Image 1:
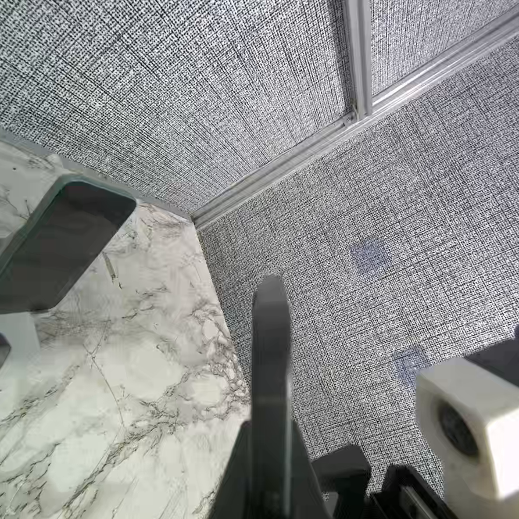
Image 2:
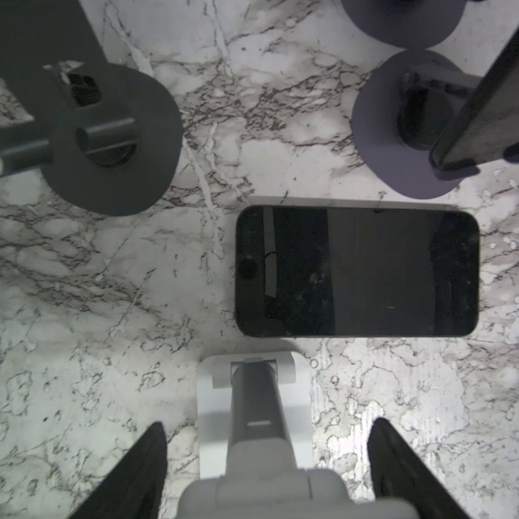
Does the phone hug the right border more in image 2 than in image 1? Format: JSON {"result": "yes"}
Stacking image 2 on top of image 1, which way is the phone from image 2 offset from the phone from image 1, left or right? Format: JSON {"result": "right"}
